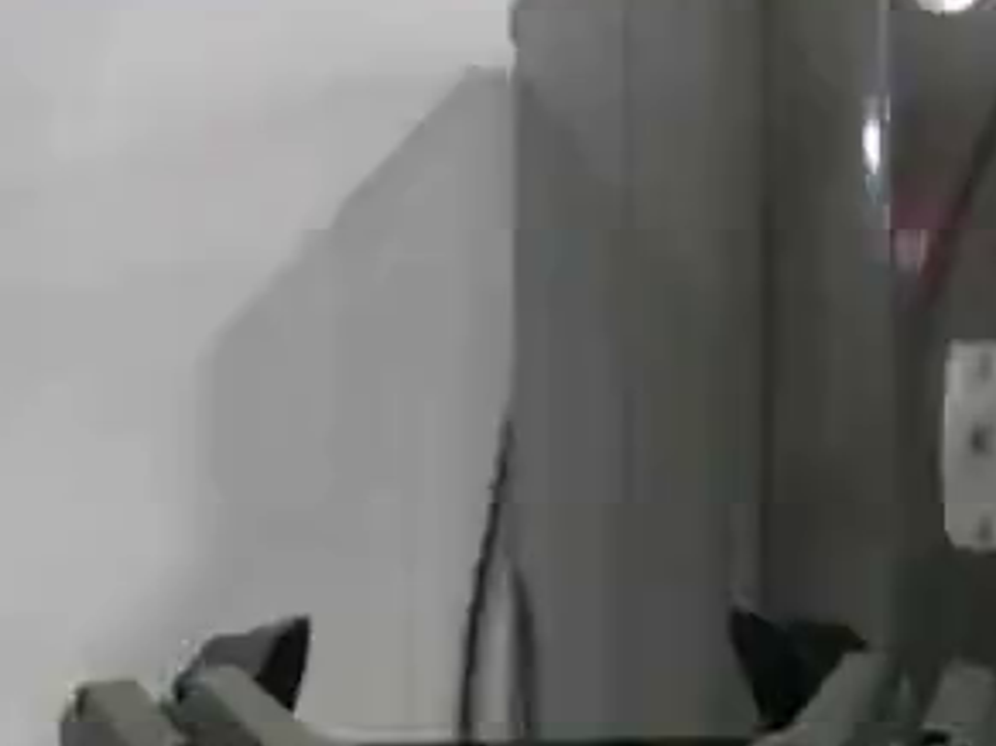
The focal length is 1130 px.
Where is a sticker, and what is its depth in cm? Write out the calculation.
Location: (984, 361)
Edge pixels: (978, 549), (983, 344)
Apparent span = sqrt((983 - 978)^2 + (549 - 344)^2) = 205 px
True span ≈ 8.5 cm
Distance = focal length * true span / apparent span = 1130 * 8.5 / 205 = 46.9 cm
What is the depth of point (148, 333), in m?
1.066
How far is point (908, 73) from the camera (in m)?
0.457
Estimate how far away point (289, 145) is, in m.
1.123
